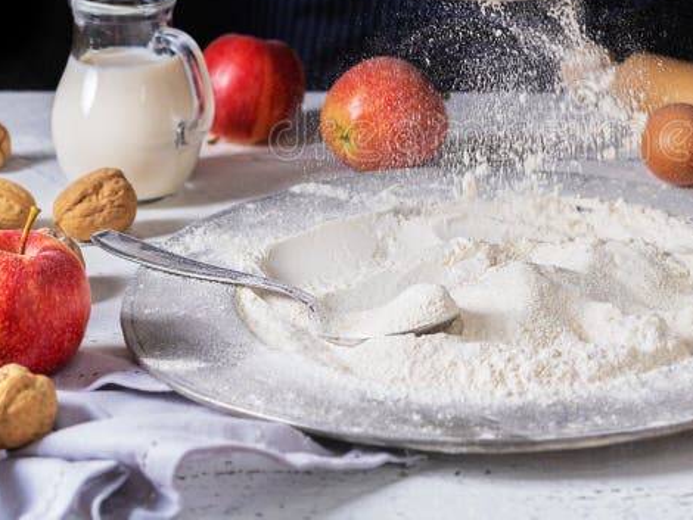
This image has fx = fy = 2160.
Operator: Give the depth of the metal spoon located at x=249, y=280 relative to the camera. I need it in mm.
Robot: approximately 1036 mm
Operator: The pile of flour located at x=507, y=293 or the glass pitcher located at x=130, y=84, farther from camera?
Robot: the glass pitcher
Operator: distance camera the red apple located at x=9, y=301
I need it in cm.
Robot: approximately 97.1 cm
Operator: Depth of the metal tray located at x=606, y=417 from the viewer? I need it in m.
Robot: approximately 0.918 m
